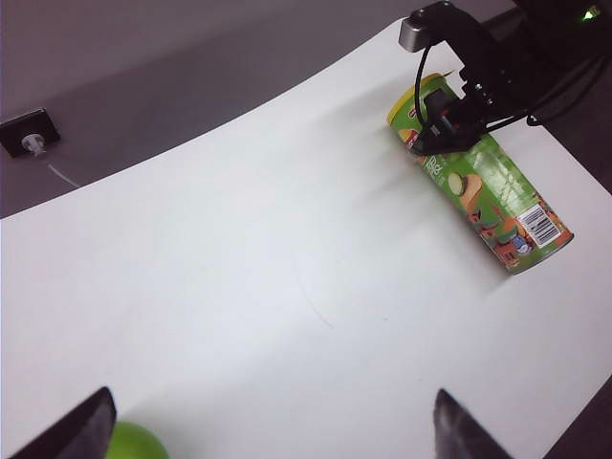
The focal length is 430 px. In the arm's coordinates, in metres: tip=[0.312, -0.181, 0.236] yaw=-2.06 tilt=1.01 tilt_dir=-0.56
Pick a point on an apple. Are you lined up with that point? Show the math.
Apple: at (135, 443)
Spot straight below the gripper: (258, 449)
Gap right in the picture: about -0.079 m
Gap up in the picture: about 0.000 m
Picture right, in the arm's axes = (cos(yaw), sin(yaw)) = (cos(-2.06), sin(-2.06)) = (-0.470, -0.883)
Picture up, in the arm's axes = (-sin(yaw), cos(yaw)) = (0.883, -0.470)
Move = gap right * picture right + gap up * picture up = -0.079 * (-0.470, -0.883) + 0.000 * (0.883, -0.470) = (0.037, 0.070) m
Goal = tip + move = (0.312, -0.181) + (0.037, 0.070) = (0.349, -0.111) m
Length of the move = sqrt(0.037^2 + 0.070^2) = 0.079 m
Lined up (within 0.02 m)? 0.079 >= 0.02, so no
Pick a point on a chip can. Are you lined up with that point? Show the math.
Chip can: at (482, 185)
Spot straight below the gripper: (258, 449)
Gap right in the picture: about 0.193 m
Gap up in the picture: about 0.225 m
Picture right, in the arm's axes = (cos(yaw), sin(yaw)) = (cos(-2.06), sin(-2.06)) = (-0.470, -0.883)
Picture up, in the arm's axes = (-sin(yaw), cos(yaw)) = (0.883, -0.470)
Move = gap right * picture right + gap up * picture up = 0.193 * (-0.470, -0.883) + 0.225 * (0.883, -0.470) = (0.108, -0.276) m
Goal = tip + move = (0.312, -0.181) + (0.108, -0.276) = (0.420, -0.457) m
Length of the move = sqrt(0.108^2 + (-0.276)^2) = 0.296 m
Lined up (within 0.02 m)? 0.296 >= 0.02, so no
